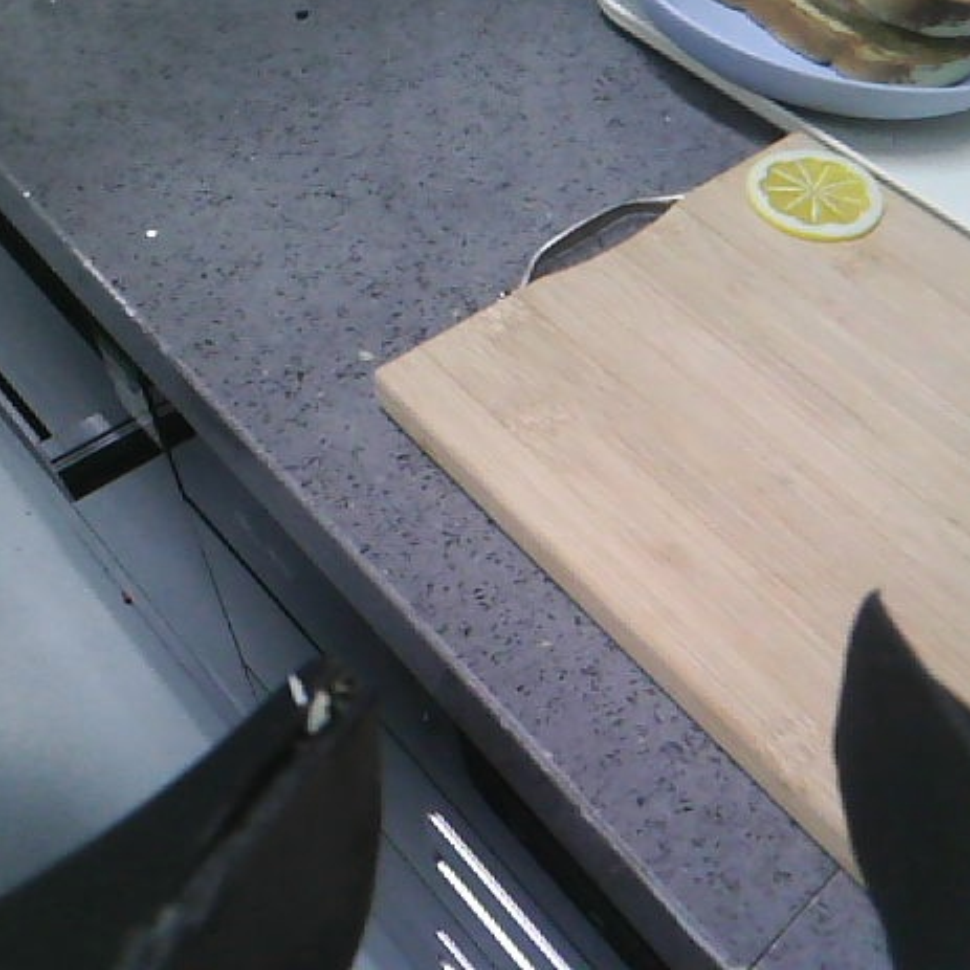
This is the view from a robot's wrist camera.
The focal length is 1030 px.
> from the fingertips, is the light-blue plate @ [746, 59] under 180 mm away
No
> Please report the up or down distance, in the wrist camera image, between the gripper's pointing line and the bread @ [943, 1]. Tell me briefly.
Around 93 mm up, I think.
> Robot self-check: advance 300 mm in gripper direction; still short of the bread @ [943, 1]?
Yes
